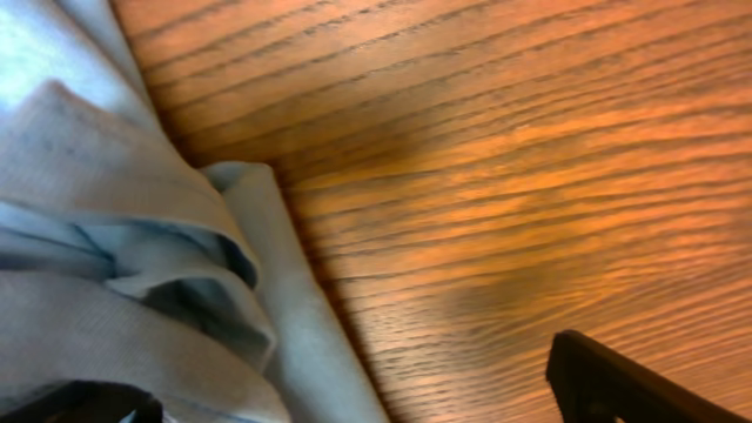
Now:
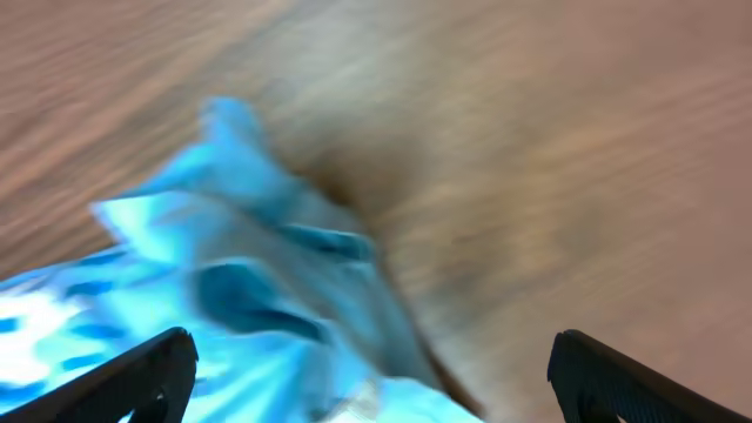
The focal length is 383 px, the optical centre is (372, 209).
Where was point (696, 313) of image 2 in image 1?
out of view
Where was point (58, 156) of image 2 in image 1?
out of view
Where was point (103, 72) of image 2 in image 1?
out of view
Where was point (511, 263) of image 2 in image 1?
[656, 250]
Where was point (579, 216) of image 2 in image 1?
out of view
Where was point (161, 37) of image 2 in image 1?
out of view
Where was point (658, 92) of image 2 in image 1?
out of view
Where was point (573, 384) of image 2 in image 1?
on the gripper
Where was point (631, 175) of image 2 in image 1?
out of view
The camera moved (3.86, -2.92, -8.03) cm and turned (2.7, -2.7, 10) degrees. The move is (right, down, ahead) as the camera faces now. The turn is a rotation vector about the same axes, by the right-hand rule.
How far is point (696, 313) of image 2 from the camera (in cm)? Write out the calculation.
Match in image 1: out of view, so can't triangulate
Estimated depth: about 23.8 cm
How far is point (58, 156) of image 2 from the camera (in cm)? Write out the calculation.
Match in image 1: out of view, so can't triangulate
Estimated depth: about 19.3 cm
